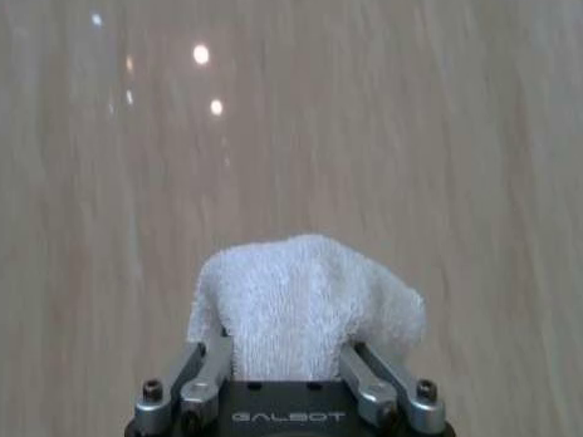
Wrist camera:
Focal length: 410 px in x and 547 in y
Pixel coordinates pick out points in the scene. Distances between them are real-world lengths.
Length of the straight line joining the spot at (x=53, y=315) and the spot at (x=518, y=348)? A rough figure will do. Answer in a sentence.
The distance from the spot at (x=53, y=315) to the spot at (x=518, y=348) is 34 centimetres.
distance camera the spot at (x=519, y=128)
A rough figure will do. Answer in a sentence.
The distance from the camera to the spot at (x=519, y=128) comes out to 32 centimetres.
How far back from the lens is the spot at (x=236, y=215)? A rough figure will do. Answer in a sentence.
The distance from the camera to the spot at (x=236, y=215) comes out to 29 centimetres.
i need the depth for the spot at (x=150, y=371)
A rough figure will do. Answer in a sentence.
The spot at (x=150, y=371) lies at roughly 28 centimetres from the camera.
Distance of the spot at (x=544, y=106) from camera < 10 centimetres?
No.
